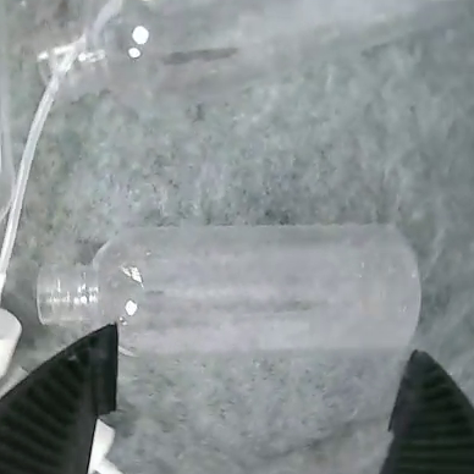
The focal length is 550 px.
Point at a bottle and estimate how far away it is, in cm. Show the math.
Location: (319, 287)
Edge pixels: (37, 293), (419, 285)
Size in the image = sqrt((419 - 37)^2 + (293 - 285)^2) = 382 px
Actual size: about 13.6 cm
Depth = focal length * actual size / size in the image = 550 * 13.6 / 382 = 19.6 cm
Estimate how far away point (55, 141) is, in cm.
17.8
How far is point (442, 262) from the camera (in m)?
0.198
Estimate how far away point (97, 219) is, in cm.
18.5
